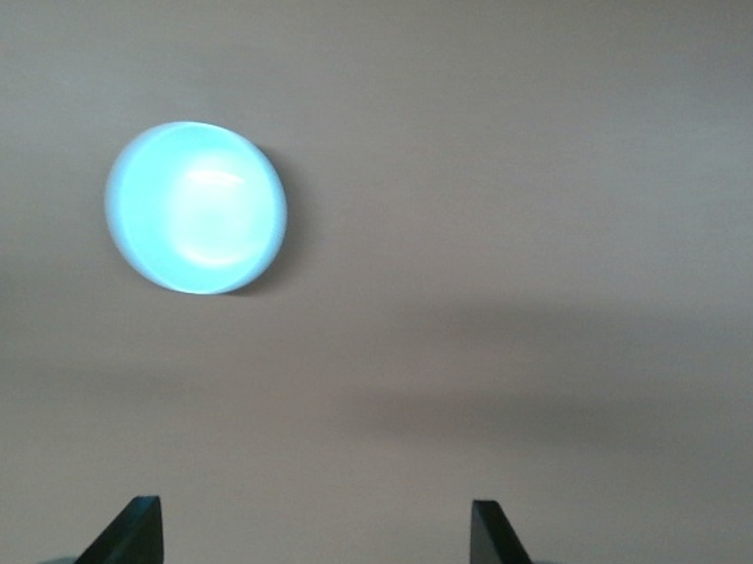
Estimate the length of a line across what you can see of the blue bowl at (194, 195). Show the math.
Actual size ≈ 12.2 cm
Edges: (196, 122), (196, 293)
Size in the image = 293 - 122 = 171 px
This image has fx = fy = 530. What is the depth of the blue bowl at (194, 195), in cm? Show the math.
Depth = focal length × actual size / size in the image = 530 × 12.2 / 171 = 37.8 cm
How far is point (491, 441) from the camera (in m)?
0.450
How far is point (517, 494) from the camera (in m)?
0.460
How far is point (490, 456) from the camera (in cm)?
45.3
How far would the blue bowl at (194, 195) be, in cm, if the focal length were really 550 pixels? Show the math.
Depth = focal length × actual size / size in the image = 550 × 12.2 / 171 = 39.2 cm
